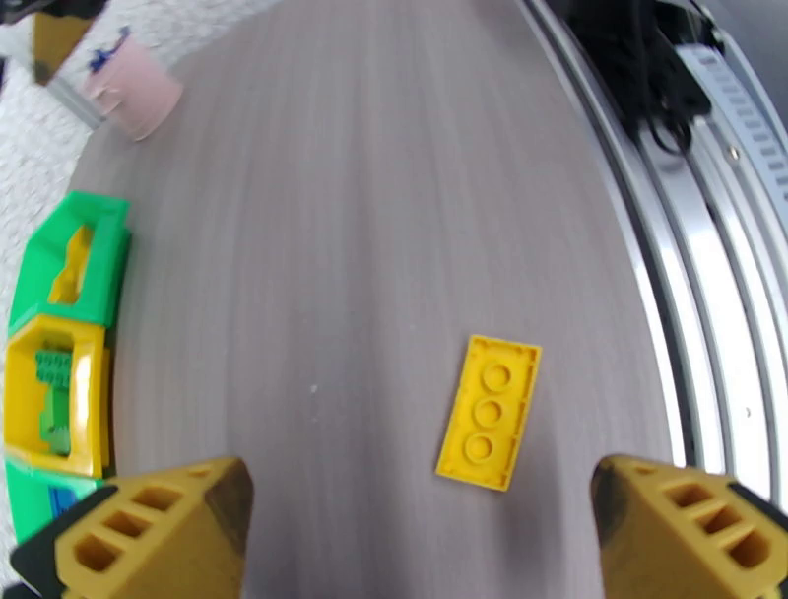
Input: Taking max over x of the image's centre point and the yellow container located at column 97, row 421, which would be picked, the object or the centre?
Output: the centre
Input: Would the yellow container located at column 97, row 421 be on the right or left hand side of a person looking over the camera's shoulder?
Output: left
